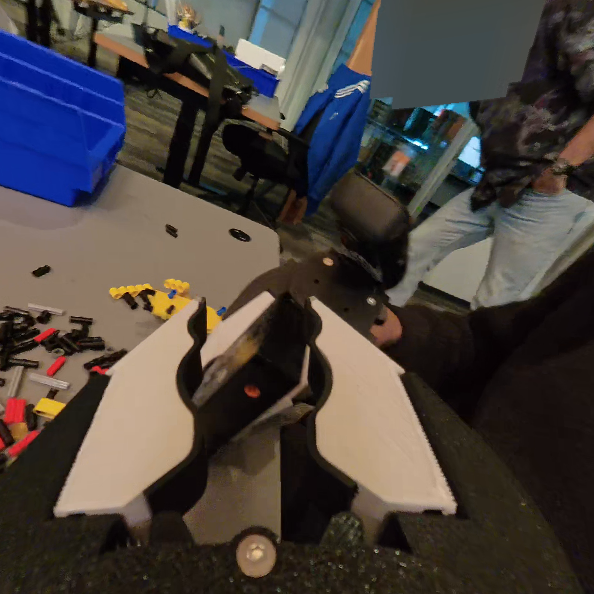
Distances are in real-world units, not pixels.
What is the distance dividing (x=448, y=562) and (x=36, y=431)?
208 millimetres

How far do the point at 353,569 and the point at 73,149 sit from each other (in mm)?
411

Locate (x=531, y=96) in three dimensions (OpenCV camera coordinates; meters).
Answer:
(0.761, -0.652, 1.343)

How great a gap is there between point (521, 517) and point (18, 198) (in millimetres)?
453

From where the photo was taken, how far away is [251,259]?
473mm

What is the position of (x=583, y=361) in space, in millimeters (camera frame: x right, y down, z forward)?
(191, 47, 255)

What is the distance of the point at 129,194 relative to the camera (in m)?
0.458

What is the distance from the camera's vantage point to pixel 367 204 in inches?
7.36

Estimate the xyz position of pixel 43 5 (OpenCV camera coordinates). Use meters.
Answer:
(-2.222, -2.494, 3.056)

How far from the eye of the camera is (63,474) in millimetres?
59

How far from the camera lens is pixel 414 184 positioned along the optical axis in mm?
5317

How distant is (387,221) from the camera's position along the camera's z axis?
18.3 cm

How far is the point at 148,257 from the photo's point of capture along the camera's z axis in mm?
360

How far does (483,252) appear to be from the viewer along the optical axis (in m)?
2.945

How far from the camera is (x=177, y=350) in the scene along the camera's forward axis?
9.7 cm

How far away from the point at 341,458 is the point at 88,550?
4.8cm
